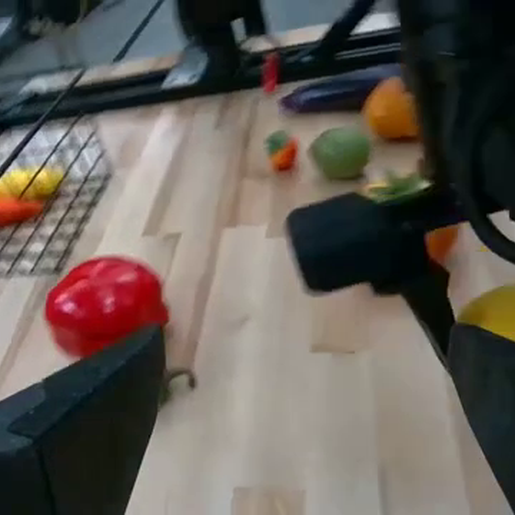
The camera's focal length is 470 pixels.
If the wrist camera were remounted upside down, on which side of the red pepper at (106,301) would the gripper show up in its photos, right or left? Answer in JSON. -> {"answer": "left"}
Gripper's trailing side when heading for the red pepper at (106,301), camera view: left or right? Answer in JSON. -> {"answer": "right"}
